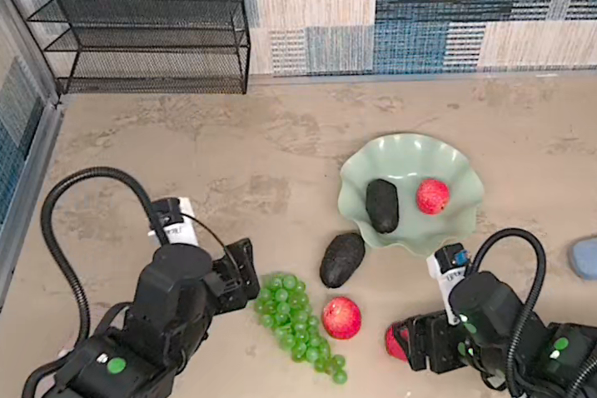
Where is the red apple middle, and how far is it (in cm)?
(341, 317), 87.6 cm
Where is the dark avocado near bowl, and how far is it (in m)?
(344, 254), 0.933 m
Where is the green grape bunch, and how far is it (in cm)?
(281, 302), 88.7 cm
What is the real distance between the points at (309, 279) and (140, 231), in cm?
29.6
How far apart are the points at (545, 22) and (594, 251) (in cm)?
45.1
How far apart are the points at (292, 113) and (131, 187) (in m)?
0.580
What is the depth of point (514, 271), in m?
0.973
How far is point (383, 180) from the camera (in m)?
1.037
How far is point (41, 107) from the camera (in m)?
1.255
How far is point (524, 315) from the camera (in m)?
0.661
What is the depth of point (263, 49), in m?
1.216
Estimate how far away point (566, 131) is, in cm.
115.6
